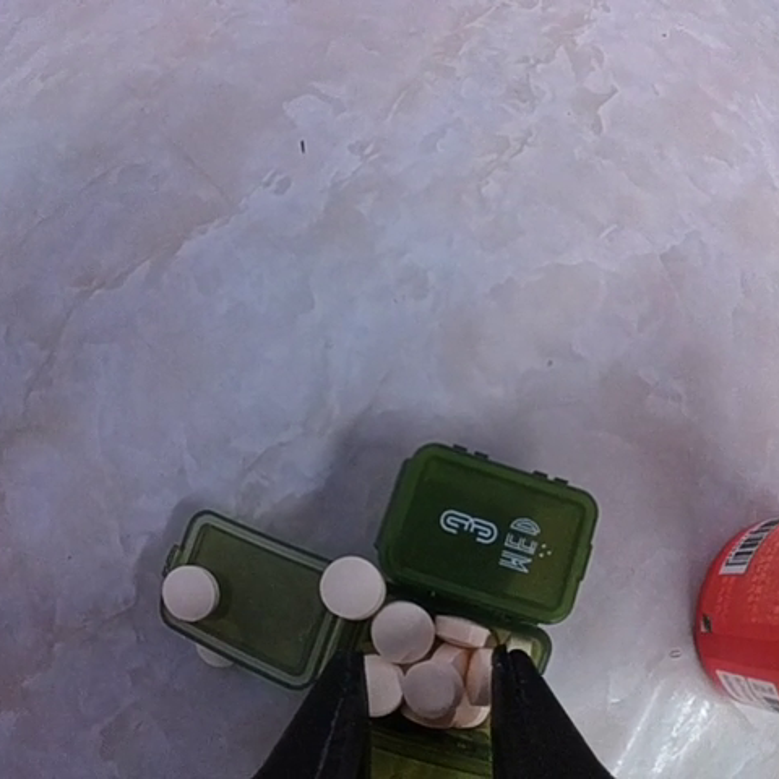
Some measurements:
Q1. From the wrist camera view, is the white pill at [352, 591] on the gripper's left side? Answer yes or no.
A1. yes

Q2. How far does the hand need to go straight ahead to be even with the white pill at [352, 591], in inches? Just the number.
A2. 0.6

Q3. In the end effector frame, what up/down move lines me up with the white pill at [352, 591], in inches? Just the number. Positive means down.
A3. -0.3

